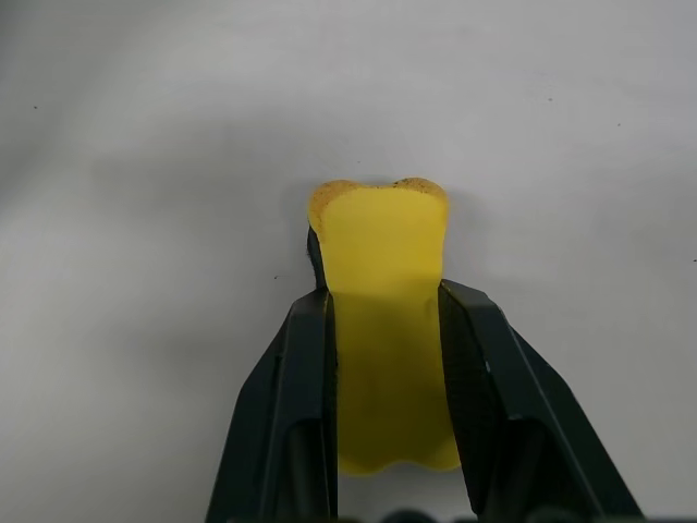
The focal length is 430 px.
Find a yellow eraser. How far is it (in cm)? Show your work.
Location: (387, 229)
Opposite edges: (377, 187), (389, 464)
Size in the image = √((389 − 377)² + (464 − 187)²) = 277 px
Actual size ≈ 6.1 cm
Depth = focal length × actual size ÷ size in the image = 430 × 6.1 ÷ 277 = 9.5 cm
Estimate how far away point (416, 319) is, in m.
0.094
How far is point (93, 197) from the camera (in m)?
0.121
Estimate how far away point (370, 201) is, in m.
0.101
